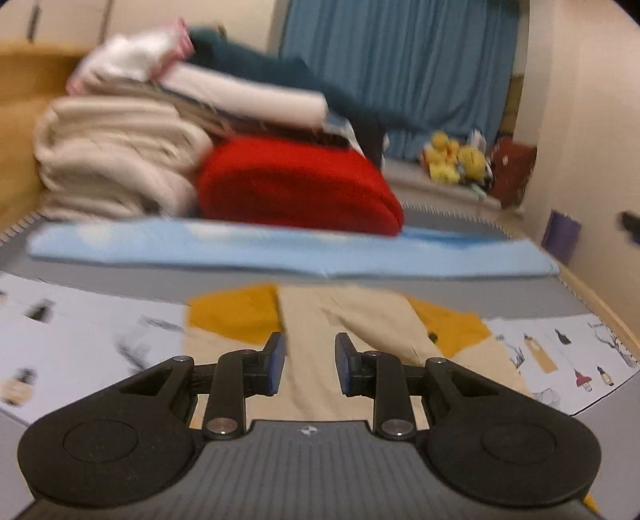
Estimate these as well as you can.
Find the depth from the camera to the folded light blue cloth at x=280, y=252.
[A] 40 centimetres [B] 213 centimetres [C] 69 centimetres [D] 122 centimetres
C
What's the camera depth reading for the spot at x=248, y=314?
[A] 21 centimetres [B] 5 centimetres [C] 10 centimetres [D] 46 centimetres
D
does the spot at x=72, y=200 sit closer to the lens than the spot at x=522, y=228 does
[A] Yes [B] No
A
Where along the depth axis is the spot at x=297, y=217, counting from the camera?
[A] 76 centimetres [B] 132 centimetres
A
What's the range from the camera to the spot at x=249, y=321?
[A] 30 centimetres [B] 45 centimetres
B
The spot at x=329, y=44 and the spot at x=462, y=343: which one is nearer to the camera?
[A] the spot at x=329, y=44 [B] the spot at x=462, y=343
B
